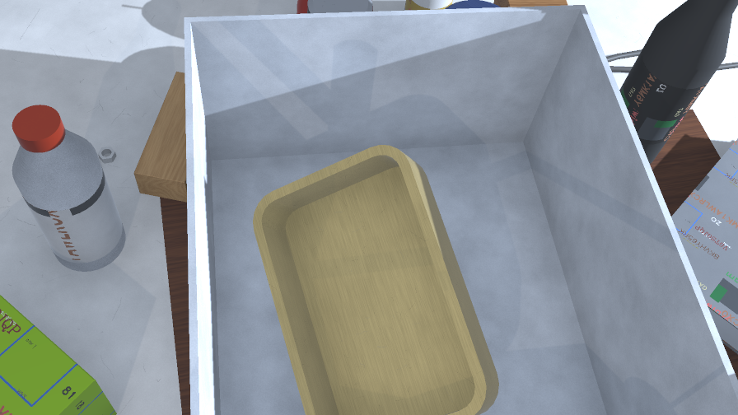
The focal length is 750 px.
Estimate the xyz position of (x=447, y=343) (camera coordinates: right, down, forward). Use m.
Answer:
(0.055, 0.096, 0.530)

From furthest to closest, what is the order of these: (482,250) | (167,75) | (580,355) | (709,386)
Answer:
(167,75) > (482,250) > (580,355) > (709,386)

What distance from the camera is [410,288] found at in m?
0.546

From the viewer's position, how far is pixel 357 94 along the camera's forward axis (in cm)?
62.2

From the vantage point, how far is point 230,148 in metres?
0.660

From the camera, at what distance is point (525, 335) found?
60.7 centimetres

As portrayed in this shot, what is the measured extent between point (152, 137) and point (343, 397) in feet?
0.901

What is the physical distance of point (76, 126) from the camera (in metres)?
0.682

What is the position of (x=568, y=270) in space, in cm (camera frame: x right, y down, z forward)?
(16.7, 5.3, 63.0)

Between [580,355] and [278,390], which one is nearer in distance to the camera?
[278,390]

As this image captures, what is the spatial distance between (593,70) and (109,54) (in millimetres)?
455

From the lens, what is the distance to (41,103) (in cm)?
69.2

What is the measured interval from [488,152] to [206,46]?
11.20 inches

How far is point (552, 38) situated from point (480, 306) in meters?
0.223

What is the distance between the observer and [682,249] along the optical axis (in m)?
0.465

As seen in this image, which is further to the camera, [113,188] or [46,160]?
[113,188]

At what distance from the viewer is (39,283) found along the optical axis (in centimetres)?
59.8
